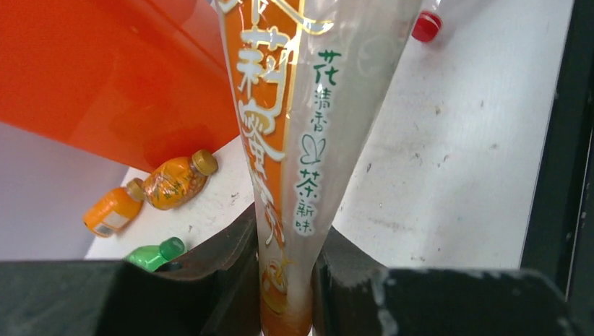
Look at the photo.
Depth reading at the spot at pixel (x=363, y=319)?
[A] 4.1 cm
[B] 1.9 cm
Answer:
[A] 4.1 cm
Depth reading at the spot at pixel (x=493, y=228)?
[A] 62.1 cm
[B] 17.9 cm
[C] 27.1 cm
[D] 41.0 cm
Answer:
[C] 27.1 cm
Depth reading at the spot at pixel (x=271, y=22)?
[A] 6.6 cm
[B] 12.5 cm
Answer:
[A] 6.6 cm
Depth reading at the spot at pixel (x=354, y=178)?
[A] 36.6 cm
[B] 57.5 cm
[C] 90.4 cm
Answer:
[A] 36.6 cm
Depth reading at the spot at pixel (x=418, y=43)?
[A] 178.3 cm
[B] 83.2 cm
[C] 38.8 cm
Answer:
[C] 38.8 cm
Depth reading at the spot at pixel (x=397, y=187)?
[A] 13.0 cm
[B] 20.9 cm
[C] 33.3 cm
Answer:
[C] 33.3 cm
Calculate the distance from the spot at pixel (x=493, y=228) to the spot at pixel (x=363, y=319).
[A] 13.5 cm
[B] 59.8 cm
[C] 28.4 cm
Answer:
[C] 28.4 cm
